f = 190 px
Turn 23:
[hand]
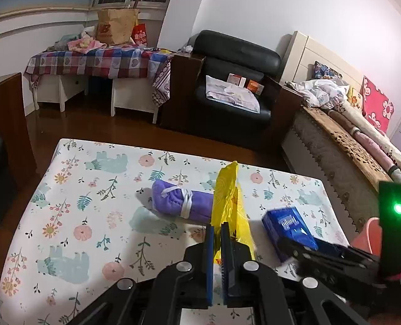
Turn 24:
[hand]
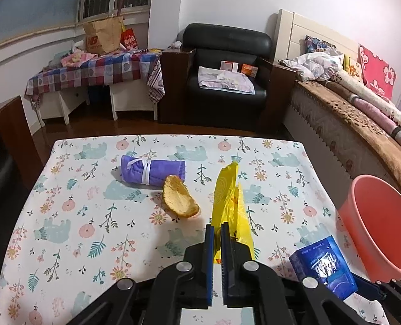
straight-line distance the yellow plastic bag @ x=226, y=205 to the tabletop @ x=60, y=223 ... 224 millimetres
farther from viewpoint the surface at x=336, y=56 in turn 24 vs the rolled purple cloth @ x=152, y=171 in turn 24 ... the surface at x=336, y=56 in turn 24
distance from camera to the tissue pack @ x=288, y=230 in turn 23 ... 207 millimetres
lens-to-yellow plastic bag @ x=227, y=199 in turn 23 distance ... 142 millimetres
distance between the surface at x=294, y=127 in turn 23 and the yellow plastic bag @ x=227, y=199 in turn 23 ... 1308 millimetres
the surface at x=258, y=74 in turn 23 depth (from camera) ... 1496 millimetres
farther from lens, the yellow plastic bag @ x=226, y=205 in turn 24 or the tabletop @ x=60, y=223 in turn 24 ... the tabletop
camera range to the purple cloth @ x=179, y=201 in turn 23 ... 219 millimetres
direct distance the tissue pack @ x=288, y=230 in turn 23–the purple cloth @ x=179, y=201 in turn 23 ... 138 millimetres
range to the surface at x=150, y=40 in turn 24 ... 1504 millimetres
